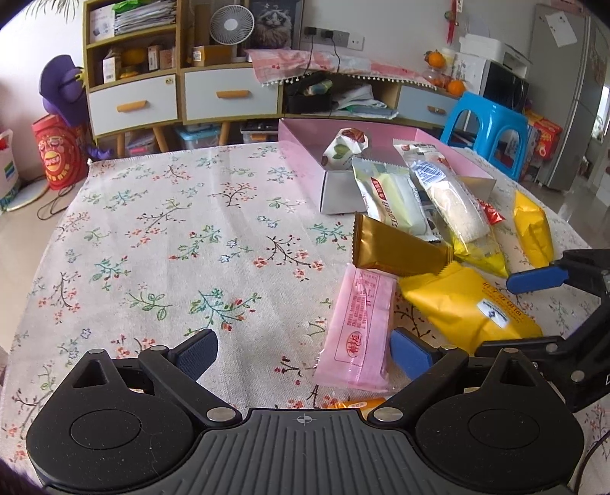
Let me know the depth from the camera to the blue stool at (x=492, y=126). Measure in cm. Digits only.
88.6
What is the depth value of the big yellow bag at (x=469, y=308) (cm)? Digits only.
15.3
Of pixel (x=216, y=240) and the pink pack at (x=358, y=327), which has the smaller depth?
pink pack at (x=358, y=327)
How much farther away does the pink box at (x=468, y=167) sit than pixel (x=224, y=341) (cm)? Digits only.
18.5
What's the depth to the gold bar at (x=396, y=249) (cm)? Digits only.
20.1
